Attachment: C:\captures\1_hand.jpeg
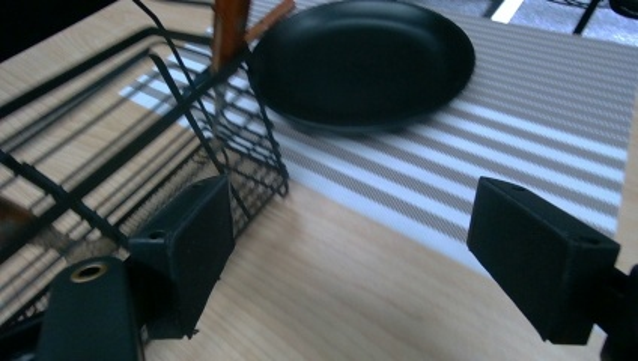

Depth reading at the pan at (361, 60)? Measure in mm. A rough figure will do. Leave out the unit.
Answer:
333
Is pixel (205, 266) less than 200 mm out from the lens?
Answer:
Yes.
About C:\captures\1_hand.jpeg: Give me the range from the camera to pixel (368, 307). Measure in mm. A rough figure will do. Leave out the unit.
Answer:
200
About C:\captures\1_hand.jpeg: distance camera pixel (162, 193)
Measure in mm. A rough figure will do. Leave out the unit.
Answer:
266
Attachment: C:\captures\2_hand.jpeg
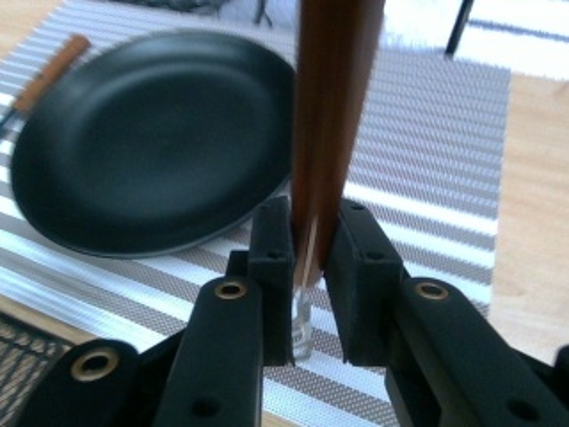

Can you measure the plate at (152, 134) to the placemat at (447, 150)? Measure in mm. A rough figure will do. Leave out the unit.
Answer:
214
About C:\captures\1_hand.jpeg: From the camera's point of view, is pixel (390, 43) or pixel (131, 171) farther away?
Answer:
pixel (390, 43)
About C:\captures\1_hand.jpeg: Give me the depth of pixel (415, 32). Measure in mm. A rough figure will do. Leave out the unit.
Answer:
342
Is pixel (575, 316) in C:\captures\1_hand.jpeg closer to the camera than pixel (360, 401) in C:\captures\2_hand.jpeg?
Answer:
Yes.
